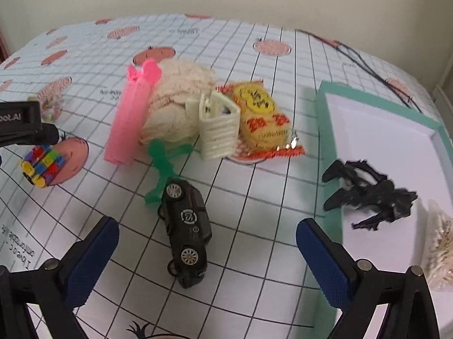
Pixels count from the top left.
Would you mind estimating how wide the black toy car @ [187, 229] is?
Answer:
2.8 centimetres.
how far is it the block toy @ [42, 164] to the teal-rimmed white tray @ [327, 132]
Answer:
26.4 centimetres.
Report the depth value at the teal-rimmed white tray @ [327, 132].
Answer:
17.7 centimetres.
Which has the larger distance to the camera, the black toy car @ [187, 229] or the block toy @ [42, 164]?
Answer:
The block toy.
